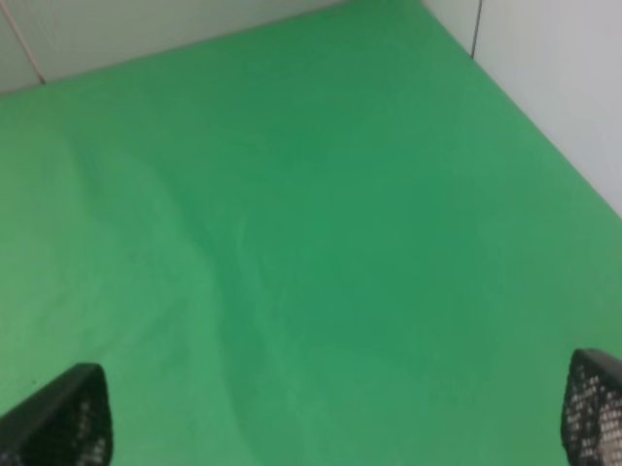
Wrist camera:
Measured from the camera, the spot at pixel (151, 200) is 49.2 cm away.
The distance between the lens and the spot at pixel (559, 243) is 42.1 cm.
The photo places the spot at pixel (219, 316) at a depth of 41.1 cm.
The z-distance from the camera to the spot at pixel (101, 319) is 41.9 cm.
